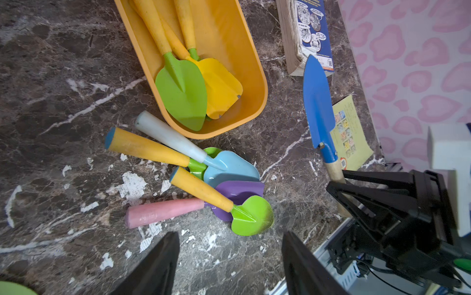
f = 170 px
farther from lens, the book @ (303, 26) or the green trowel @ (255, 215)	The book
